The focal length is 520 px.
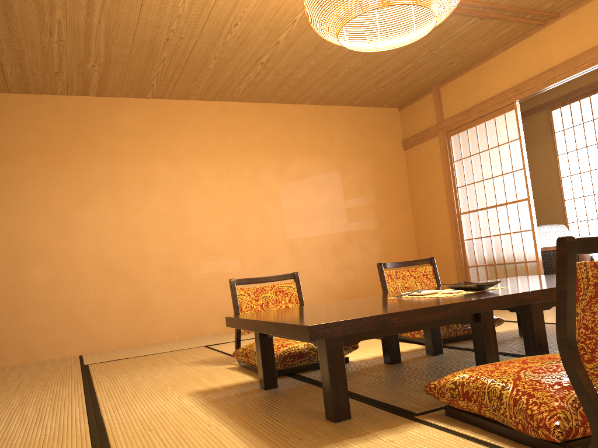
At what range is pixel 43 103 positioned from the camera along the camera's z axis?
494cm

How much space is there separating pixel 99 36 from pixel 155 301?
249cm

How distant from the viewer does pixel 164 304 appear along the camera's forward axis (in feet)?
17.0

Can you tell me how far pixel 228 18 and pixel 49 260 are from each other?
2736 millimetres

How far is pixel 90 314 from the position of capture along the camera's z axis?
4895 mm

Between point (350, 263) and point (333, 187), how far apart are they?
917 millimetres

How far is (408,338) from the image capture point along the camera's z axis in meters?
3.45

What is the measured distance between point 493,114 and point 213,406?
427 centimetres

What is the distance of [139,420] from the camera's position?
2.13 metres

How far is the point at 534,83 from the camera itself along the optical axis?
4.71 meters

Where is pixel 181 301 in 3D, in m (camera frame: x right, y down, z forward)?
(-1.19, 0.69, 5.25)

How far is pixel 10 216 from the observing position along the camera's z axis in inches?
186

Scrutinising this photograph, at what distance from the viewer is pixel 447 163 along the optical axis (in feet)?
19.2

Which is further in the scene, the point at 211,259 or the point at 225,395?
the point at 211,259

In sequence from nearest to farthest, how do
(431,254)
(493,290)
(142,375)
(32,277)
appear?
(493,290) → (142,375) → (32,277) → (431,254)

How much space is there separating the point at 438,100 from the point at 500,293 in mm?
4221

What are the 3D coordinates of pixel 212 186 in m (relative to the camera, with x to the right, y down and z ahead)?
(-0.92, -0.51, 5.52)

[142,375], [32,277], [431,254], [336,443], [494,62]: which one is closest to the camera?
[336,443]

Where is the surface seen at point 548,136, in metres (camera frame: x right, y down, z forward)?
(3.17, -1.25, 6.60)

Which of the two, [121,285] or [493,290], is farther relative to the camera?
[121,285]

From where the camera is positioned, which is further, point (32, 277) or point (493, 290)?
point (32, 277)

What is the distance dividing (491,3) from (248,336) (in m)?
3.51

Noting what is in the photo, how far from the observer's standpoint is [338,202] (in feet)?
20.1
